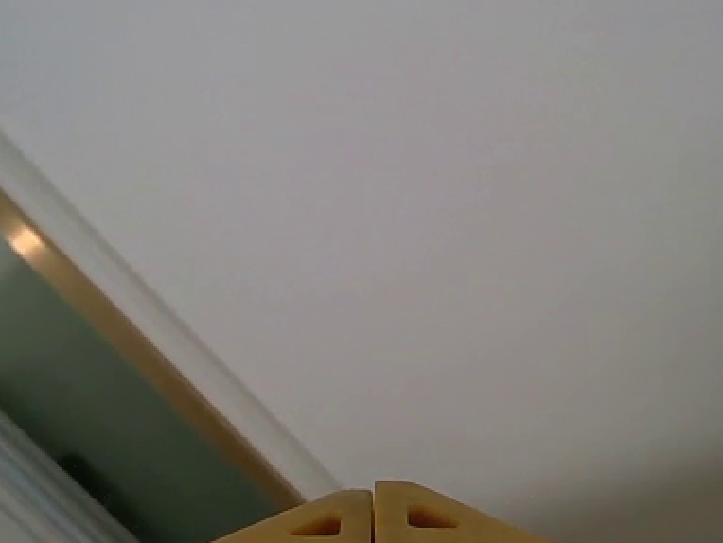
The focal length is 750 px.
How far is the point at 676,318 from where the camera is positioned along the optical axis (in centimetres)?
62.4

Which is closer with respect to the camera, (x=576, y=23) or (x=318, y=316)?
(x=576, y=23)

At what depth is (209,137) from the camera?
69.5 centimetres

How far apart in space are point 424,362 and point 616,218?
0.812 ft

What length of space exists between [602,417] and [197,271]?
435mm

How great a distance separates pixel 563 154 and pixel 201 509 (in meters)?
3.322

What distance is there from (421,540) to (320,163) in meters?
0.605

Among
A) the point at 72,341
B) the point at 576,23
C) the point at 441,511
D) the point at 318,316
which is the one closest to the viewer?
the point at 441,511

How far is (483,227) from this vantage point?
64.4cm

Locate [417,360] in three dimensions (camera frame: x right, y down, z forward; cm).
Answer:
(5.6, 8.9, 75.1)

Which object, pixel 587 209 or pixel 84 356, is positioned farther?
pixel 84 356

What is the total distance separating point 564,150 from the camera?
58.2cm

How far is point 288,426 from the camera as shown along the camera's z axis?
2.901 feet

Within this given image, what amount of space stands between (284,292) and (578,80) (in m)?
0.362

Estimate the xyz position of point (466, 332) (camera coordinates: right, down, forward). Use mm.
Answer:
(100, 57, 710)

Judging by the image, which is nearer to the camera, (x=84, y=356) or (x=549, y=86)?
(x=549, y=86)

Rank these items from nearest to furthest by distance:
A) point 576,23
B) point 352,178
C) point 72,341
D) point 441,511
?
point 441,511, point 576,23, point 352,178, point 72,341

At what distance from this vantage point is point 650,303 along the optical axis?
62.6 centimetres

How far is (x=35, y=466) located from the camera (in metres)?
0.956

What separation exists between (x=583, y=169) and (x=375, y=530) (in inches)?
21.44

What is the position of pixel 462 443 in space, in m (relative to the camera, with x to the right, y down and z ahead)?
(0.107, 0.181, 0.790)

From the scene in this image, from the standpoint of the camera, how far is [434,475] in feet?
2.734

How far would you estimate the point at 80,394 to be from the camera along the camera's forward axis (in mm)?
3381
